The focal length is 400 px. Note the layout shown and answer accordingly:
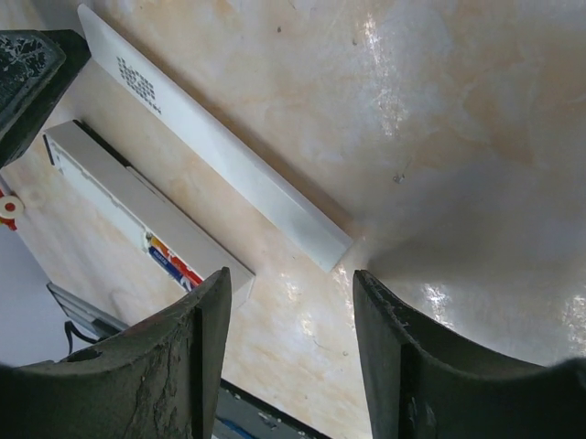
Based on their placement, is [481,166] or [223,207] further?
[223,207]

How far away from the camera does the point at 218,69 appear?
145 millimetres

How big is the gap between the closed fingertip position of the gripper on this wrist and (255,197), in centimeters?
3.9

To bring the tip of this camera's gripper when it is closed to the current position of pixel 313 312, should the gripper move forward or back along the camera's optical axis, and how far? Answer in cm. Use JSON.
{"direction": "forward", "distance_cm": 4.1}

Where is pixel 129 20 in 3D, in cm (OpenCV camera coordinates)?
(-6.7, -8.2, 16.3)

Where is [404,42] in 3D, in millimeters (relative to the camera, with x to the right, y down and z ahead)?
(28, -44, 97)

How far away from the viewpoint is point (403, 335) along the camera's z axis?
3.36 inches

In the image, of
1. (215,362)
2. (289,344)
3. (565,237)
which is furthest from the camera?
(289,344)

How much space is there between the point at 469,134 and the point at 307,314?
4.83 inches

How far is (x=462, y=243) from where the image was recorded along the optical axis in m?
0.116

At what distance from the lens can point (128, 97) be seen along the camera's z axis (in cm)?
19.6

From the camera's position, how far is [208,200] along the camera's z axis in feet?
0.650

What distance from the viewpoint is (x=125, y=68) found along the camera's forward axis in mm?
177

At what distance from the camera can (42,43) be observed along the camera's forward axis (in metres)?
0.143

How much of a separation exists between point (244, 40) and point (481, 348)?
0.370ft

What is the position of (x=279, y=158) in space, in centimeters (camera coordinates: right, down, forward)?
(-0.5, -2.3, 14.8)

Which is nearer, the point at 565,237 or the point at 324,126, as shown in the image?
the point at 565,237

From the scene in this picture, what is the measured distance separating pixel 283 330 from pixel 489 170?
0.151 m

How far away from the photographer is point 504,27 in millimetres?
82

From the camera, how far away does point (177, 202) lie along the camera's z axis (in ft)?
0.727

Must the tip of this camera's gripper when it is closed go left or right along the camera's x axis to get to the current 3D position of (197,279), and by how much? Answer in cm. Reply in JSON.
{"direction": "left", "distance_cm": 4.8}

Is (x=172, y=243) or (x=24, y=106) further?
(x=172, y=243)

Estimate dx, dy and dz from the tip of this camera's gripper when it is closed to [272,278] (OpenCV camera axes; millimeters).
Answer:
(-10, 8, 49)

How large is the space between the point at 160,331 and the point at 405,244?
3.18 inches

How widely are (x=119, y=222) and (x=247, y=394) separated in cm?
18.0

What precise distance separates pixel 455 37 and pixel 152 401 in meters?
0.097

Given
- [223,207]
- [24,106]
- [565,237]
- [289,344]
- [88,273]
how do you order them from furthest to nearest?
[88,273]
[289,344]
[223,207]
[24,106]
[565,237]
